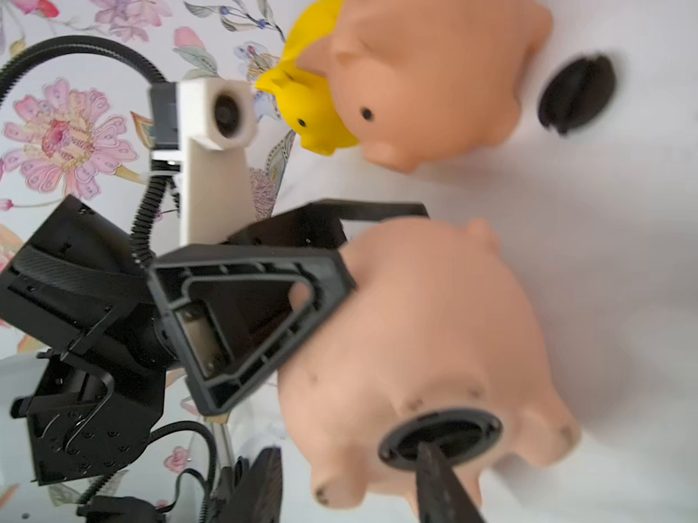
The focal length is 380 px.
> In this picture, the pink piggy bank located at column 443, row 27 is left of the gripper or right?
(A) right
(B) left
(A)
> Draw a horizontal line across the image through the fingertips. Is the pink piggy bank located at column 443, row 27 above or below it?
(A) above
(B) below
(A)
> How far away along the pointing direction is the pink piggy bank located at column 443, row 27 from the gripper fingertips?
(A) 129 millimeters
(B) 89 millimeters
(A)
